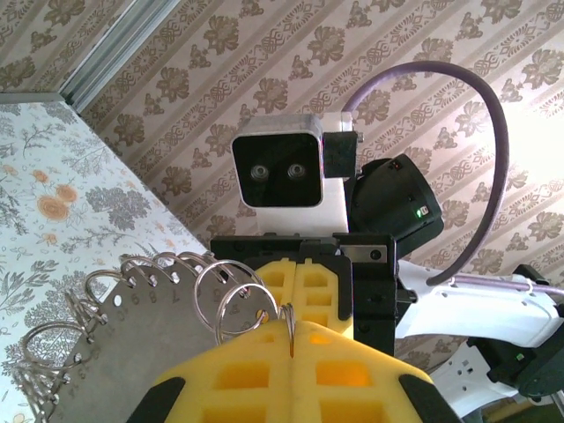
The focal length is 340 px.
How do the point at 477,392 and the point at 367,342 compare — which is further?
the point at 477,392

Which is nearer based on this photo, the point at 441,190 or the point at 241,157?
the point at 241,157

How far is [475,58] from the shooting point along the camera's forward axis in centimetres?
61.4

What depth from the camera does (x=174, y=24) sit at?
2.081 ft

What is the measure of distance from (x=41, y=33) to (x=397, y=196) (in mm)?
568

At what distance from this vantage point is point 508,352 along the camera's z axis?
0.390 metres

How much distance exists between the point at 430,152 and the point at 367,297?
57.1 centimetres

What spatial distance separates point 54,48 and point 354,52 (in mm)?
507

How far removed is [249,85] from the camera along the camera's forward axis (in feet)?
2.170

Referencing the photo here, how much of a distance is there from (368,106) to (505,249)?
430 millimetres

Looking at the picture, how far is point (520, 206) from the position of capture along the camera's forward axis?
27.47 inches

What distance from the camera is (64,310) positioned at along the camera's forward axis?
15.21 inches

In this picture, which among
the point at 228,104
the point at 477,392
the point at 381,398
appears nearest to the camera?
the point at 381,398

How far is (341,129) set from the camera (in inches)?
6.43

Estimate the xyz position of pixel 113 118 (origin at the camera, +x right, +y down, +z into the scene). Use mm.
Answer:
(-356, -194, 706)

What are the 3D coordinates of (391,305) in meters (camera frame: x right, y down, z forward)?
(0.058, 0.050, 0.185)

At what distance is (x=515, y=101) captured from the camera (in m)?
0.632

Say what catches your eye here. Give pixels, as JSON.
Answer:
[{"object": "silver keyring", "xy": [290, 315]}, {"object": "grey metal plate", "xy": [114, 343]}]
